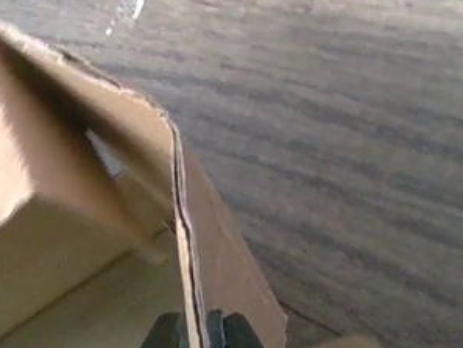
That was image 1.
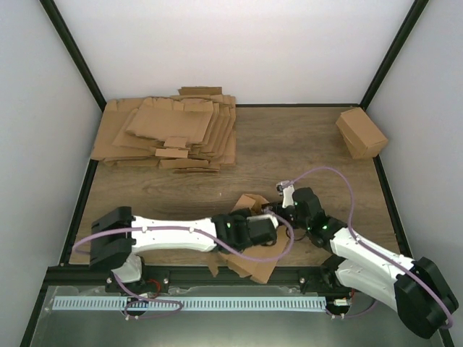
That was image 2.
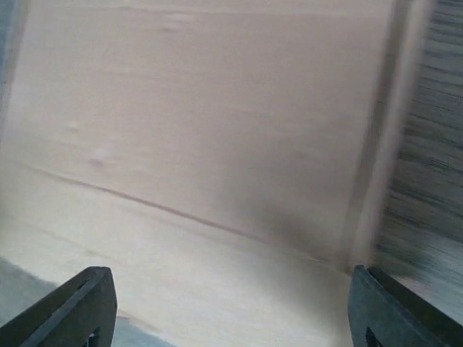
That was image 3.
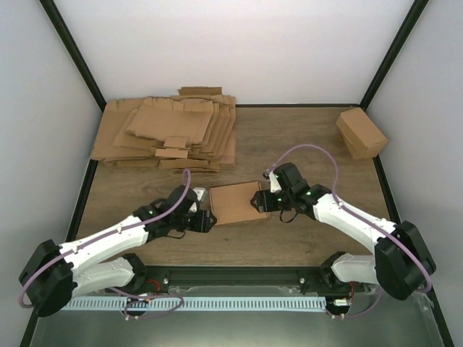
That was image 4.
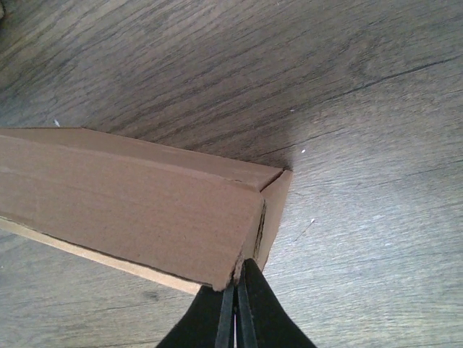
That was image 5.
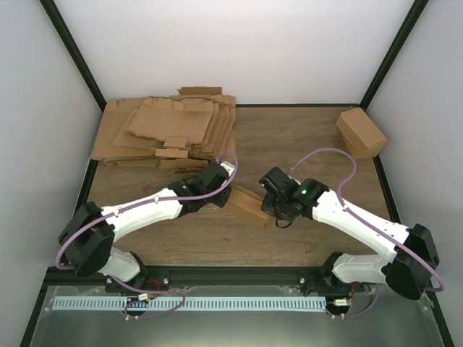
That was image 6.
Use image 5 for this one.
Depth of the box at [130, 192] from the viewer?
Around 4.0 inches
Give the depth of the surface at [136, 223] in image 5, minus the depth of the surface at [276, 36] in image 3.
-1.5 inches
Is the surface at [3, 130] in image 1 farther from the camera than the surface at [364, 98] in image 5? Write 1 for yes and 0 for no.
0
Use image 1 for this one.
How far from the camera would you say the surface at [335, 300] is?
Around 7.1 inches
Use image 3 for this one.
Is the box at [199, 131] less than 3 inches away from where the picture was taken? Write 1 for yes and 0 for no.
0
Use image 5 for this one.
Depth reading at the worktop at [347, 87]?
Around 6.9 inches
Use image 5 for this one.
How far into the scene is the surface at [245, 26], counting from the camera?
Around 7.3 inches
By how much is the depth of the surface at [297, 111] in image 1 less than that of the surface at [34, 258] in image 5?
3.5 inches
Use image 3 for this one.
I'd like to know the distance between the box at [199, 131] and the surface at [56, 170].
Around 3.0 inches
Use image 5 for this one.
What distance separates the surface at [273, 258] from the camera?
Around 8.4 inches
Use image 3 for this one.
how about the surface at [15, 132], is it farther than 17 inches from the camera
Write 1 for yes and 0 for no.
0
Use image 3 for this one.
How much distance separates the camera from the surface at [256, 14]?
Around 5.2 inches
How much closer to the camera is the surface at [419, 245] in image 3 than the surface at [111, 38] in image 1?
4.0 inches
